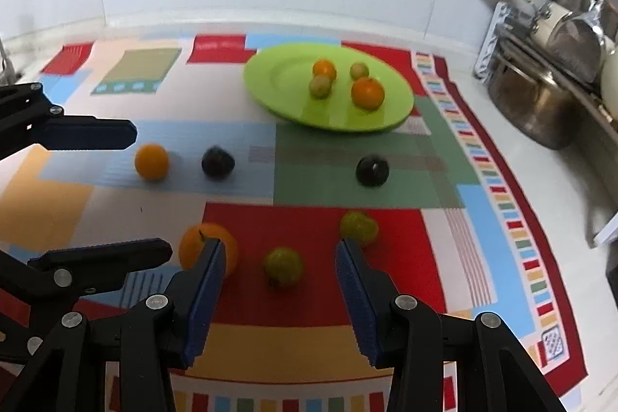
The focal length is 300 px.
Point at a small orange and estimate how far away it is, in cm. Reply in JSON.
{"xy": [151, 162], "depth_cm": 23.4}
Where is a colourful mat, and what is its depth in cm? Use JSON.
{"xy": [325, 341], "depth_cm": 16.5}
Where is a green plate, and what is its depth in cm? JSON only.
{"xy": [276, 73], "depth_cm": 38.4}
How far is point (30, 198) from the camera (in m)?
0.219
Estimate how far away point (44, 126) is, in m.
0.115
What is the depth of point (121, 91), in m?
0.355
